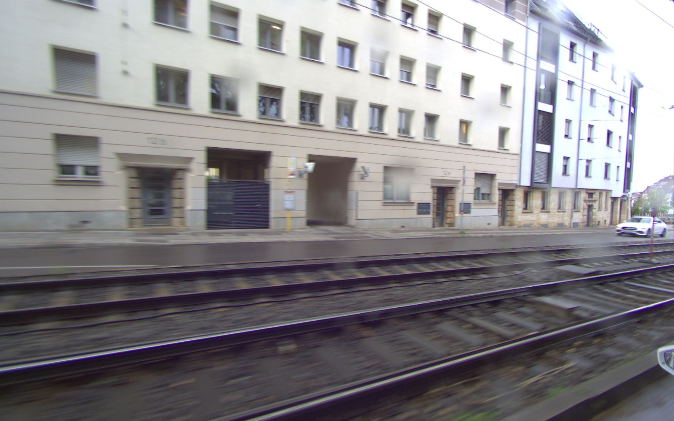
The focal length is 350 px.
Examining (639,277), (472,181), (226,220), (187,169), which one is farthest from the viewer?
(472,181)

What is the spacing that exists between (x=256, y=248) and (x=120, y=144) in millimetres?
7178

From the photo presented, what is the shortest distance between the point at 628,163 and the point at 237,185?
4830 cm

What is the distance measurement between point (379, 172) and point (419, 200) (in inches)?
138

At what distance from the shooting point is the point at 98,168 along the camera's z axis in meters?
12.8

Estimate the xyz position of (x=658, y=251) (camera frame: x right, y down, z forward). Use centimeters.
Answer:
(1210, 142, 1312)

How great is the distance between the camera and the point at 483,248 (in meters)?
11.6

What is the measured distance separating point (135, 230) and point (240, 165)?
11248mm

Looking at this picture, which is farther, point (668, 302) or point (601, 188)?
point (601, 188)

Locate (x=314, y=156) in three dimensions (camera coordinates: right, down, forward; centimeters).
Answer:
(-145, -311, 1987)

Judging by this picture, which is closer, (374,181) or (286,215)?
(286,215)

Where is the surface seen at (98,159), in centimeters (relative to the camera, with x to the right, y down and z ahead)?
(-906, -193, 1296)

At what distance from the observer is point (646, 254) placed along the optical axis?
11.1 meters

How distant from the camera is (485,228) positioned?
68.8ft

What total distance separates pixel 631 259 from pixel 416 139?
12.5 meters

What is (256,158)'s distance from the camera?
20.1 meters

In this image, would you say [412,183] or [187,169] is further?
[412,183]

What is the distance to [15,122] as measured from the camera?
37.9 ft

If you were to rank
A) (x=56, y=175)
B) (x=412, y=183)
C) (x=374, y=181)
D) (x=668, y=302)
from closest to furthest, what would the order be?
(x=668, y=302) → (x=56, y=175) → (x=374, y=181) → (x=412, y=183)

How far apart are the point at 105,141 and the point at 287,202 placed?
295 inches

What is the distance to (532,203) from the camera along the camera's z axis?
2802 cm

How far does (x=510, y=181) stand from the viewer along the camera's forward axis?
1031 inches

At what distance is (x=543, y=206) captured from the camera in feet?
94.5
